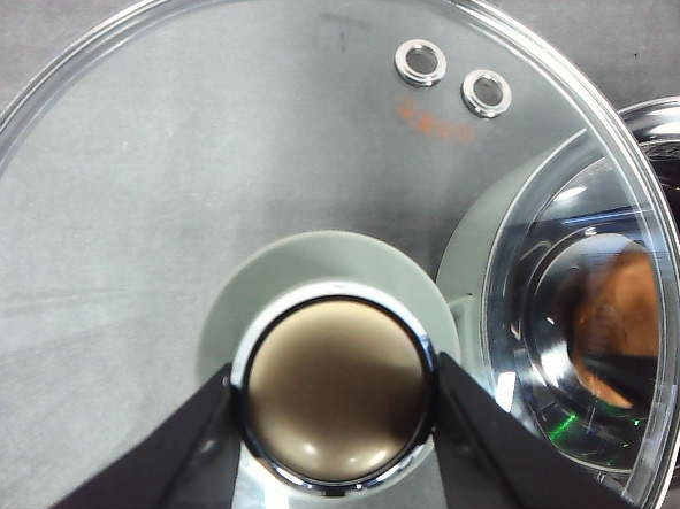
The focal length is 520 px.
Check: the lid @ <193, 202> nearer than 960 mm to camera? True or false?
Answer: True
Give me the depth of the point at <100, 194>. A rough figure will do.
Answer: Roughly 426 mm from the viewpoint.
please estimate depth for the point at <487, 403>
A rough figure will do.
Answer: Maybe 96 mm.
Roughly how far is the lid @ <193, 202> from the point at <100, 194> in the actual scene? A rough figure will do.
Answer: Roughly 76 mm in a straight line.
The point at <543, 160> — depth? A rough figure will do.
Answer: Looks like 273 mm.
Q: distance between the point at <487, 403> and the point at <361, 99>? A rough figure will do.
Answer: My estimate is 371 mm.
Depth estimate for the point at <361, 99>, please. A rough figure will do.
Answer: Depth: 432 mm.
